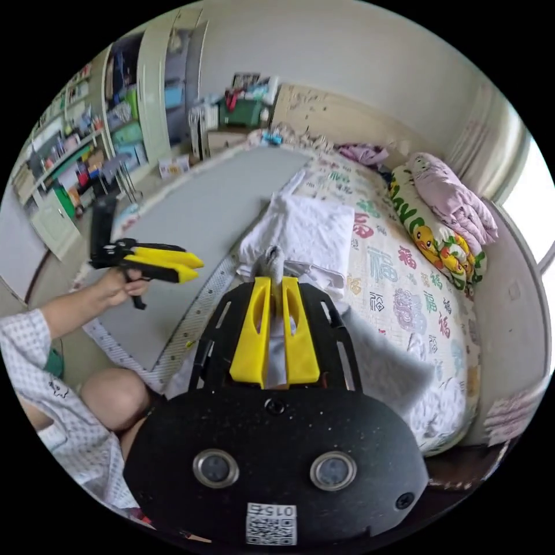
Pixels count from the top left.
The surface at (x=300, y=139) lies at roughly 51.6 inches from the camera.
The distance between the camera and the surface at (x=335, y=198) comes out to 33.1 inches.
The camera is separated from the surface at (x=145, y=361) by 12.6 inches.
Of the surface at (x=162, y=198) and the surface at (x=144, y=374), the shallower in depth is the surface at (x=144, y=374).
